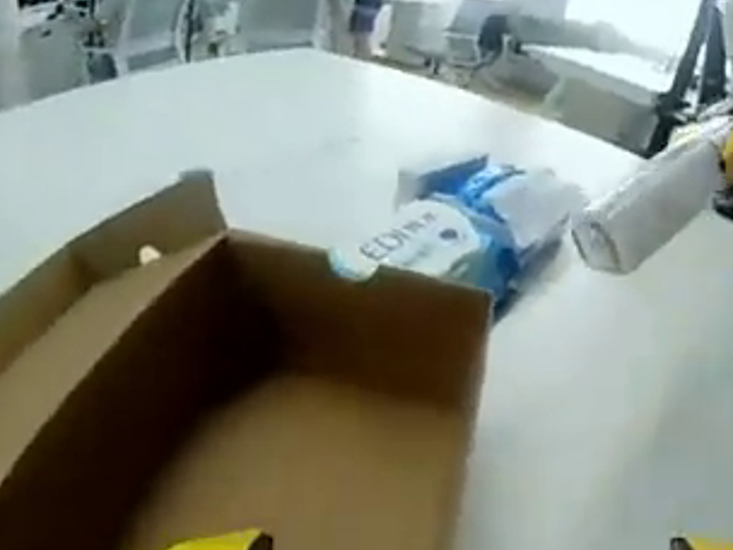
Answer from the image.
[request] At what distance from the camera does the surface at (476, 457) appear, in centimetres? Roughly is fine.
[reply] 27 centimetres
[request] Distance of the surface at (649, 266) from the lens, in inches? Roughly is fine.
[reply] 20 inches
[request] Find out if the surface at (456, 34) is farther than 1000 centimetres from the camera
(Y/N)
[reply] N
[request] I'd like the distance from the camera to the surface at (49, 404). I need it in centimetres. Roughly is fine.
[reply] 17 centimetres
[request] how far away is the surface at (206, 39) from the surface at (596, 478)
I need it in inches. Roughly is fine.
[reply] 120 inches
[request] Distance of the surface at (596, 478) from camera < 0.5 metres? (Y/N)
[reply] Y
